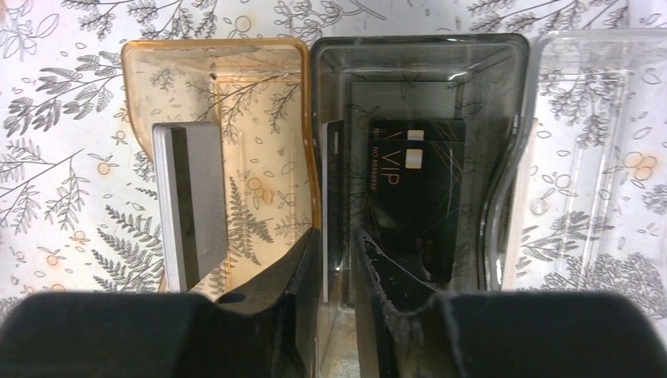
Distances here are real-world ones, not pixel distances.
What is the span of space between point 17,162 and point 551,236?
352 millimetres

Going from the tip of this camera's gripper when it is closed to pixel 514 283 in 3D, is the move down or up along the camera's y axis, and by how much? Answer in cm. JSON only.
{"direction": "down", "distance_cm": 3.7}

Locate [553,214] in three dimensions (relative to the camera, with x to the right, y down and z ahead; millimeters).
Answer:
(125, 12, 194)

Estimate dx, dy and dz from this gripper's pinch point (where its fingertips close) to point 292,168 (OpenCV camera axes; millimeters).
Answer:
(-26, -33, 59)

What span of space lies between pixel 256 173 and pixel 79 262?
155 mm

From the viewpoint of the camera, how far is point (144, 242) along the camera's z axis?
0.234 m

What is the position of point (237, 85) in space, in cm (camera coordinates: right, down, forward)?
(-5.9, -6.4, 20.1)

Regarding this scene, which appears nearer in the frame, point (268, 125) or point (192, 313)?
point (192, 313)

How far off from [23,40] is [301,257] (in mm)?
244

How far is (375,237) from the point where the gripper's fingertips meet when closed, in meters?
0.062

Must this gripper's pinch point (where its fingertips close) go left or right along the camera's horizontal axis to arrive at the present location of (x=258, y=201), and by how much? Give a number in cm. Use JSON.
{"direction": "left", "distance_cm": 4.9}

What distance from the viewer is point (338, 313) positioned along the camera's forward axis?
22.2 centimetres

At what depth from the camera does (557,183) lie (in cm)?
19.0

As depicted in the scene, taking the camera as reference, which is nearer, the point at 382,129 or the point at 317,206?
the point at 317,206

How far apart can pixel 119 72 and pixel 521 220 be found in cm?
25.9

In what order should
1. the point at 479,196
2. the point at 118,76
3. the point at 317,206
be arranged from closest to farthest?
the point at 317,206 < the point at 479,196 < the point at 118,76

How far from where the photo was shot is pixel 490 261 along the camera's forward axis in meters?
0.149

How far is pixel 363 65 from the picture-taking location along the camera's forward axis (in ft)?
0.602

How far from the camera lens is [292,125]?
202 millimetres

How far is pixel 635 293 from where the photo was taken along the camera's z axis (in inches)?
7.82

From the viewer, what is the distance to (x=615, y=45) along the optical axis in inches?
6.71

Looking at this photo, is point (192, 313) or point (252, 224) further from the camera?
point (252, 224)

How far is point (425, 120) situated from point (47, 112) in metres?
0.242

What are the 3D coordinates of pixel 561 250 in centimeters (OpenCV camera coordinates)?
(13.2, 3.4, 19.9)

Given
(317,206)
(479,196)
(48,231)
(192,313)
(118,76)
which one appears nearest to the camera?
(192,313)

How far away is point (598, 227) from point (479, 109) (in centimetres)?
9.7

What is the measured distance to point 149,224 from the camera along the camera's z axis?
0.230m
